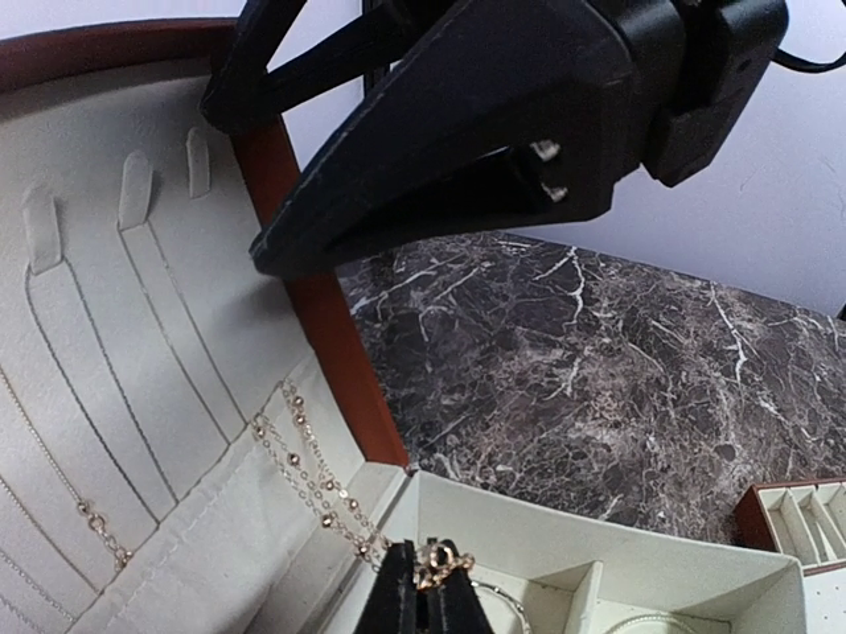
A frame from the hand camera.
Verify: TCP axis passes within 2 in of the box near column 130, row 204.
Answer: no
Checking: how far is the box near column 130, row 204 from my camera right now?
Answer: 3.8 in
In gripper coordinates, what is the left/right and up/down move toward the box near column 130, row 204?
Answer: left by 2.9 in, then up by 2.9 in
